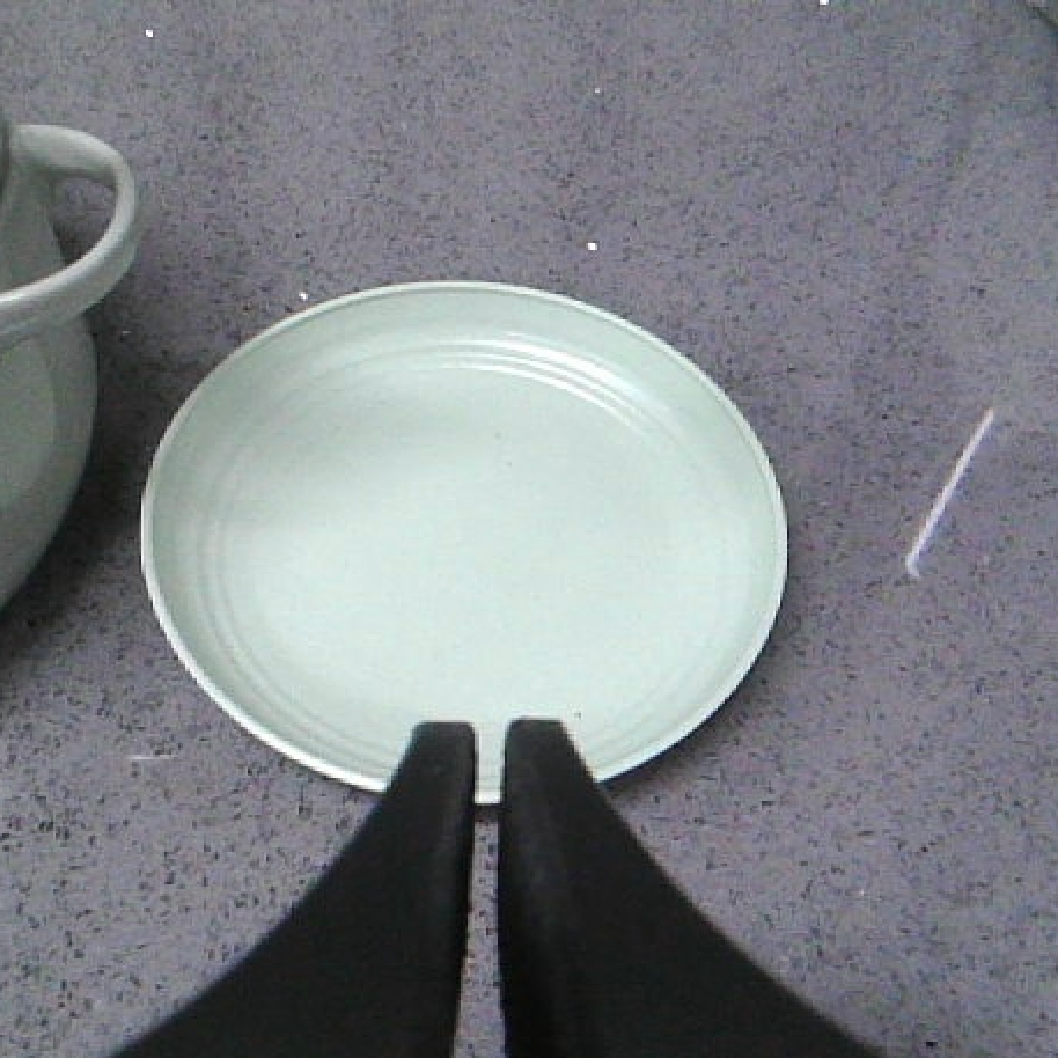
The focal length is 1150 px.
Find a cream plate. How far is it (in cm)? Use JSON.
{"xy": [450, 498], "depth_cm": 38.2}
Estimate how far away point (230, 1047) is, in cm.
6.3
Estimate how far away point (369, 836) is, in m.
0.09
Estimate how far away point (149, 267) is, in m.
0.45
